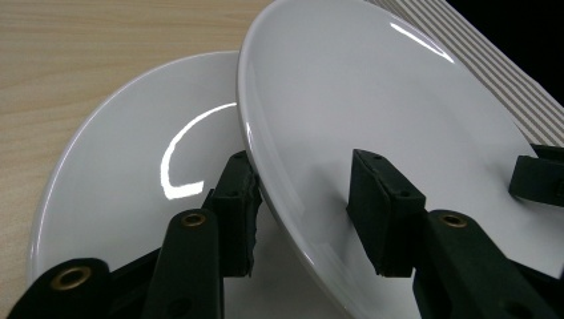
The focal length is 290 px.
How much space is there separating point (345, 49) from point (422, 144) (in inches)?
2.79

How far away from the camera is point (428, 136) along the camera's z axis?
17.4 centimetres

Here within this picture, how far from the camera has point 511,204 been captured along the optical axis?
16.9cm

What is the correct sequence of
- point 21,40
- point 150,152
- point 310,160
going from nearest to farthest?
point 310,160 < point 150,152 < point 21,40

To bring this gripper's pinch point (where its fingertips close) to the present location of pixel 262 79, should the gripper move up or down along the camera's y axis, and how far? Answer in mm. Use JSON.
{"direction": "up", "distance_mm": 40}

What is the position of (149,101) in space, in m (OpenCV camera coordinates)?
(-0.064, -0.028, 0.139)

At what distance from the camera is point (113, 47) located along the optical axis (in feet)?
0.581

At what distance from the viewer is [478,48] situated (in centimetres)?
40.2

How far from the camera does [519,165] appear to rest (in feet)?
0.537

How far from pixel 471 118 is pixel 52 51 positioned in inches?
10.22

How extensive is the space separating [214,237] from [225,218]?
1.0 cm

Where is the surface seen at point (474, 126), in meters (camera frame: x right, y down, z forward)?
(0.128, -0.022, 0.190)

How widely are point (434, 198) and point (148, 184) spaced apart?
14.0 cm

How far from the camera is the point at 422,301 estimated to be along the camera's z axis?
6.8 cm

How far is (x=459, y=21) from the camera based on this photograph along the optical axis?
44.0cm

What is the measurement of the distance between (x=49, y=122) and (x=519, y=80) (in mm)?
505

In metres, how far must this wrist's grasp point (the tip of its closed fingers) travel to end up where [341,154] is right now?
0.019

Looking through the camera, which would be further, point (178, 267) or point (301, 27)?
point (301, 27)

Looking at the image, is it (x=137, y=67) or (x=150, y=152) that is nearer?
(x=150, y=152)

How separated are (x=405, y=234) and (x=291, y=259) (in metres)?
0.064

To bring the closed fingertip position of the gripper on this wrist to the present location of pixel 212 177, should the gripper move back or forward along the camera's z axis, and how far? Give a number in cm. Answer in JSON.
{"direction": "forward", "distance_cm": 3.2}

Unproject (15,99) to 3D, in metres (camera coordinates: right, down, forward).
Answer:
(-0.128, -0.029, 0.138)

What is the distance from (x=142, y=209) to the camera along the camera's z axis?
12.3cm

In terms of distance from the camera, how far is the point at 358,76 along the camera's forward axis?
6.49 inches

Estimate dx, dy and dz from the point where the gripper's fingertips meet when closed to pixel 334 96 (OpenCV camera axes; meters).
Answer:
(0.017, -0.039, 0.031)

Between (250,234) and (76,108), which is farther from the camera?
(76,108)

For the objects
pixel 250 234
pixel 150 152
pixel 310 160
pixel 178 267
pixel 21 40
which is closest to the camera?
pixel 178 267
